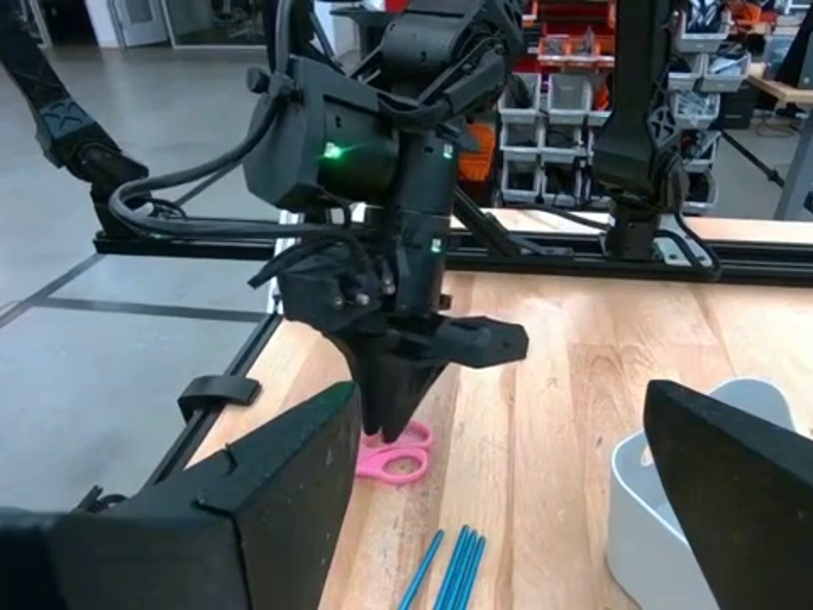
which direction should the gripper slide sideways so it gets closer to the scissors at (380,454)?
left
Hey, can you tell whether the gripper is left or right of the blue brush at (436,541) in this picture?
right
